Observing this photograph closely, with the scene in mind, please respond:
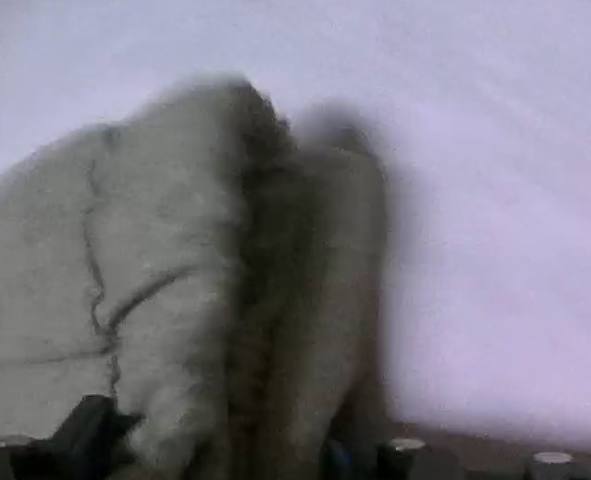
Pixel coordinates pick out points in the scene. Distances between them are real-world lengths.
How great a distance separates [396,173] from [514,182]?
4.0cm

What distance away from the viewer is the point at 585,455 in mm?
122

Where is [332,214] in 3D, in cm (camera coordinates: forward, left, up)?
(16.0, -0.9, 0.6)

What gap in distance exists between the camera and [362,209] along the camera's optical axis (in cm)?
16.7

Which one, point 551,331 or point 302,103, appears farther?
point 302,103

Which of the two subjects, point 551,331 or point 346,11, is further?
point 346,11

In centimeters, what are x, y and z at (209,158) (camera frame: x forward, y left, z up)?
(15.7, 2.0, 1.9)

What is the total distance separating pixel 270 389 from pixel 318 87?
13.7 centimetres

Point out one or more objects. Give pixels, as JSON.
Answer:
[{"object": "grey pants", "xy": [136, 263]}]

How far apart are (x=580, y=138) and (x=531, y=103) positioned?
0.02 m

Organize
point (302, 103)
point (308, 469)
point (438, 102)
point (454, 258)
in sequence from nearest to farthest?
point (308, 469)
point (454, 258)
point (438, 102)
point (302, 103)

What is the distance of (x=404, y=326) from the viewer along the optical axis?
0.17m

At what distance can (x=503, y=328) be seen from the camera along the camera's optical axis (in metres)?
0.15

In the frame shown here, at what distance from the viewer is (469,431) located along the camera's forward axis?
5.59 inches

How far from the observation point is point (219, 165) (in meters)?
0.15

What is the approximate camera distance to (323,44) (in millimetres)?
254

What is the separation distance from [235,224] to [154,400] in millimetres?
43

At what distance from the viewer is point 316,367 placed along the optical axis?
136 mm
